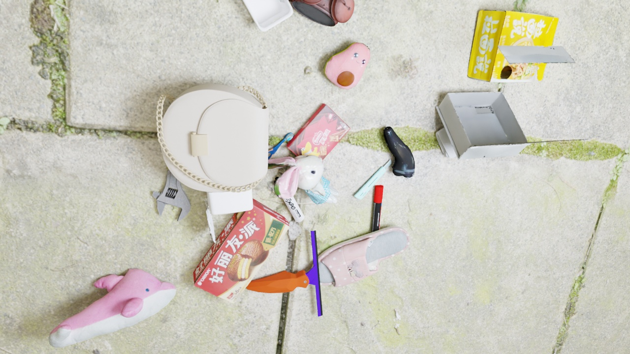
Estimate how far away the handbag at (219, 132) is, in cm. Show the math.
Edge pixels: (157, 137), (268, 137)
Physical span parallel to the image plane ≈ 22.4 cm
Span in the image = 268 − 157 = 111 px
Focal length ≈ 450 px
Depth = focal length × physical span / span in the image = 450 × 22.4 / 111 = 90.8 cm
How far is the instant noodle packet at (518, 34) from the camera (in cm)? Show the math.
Edge pixels: (472, 43), (552, 43)
Physical span parallel to the image plane ≈ 19.8 cm
Span in the image = 552 − 472 = 80 px
Depth = focal length × physical span / span in the image = 450 × 19.8 / 80 = 111.4 cm
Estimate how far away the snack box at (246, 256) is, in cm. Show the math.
Edge pixels: (270, 208), (209, 293)
Physical span parallel to the image plane ≈ 24.5 cm
Span in the image = √((270 − 209)² + (293 − 208)²) = 105 px
Depth = focal length × physical span / span in the image = 450 × 24.5 / 105 = 105.0 cm
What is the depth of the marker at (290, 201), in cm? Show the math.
Edge pixels: (276, 183), (302, 221)
Physical span parallel to the image plane ≈ 11.0 cm
Span in the image = √((302 − 276)² + (221 − 183)²) = 46 px
Depth = focal length × physical span / span in the image = 450 × 11.0 / 46 = 107.6 cm
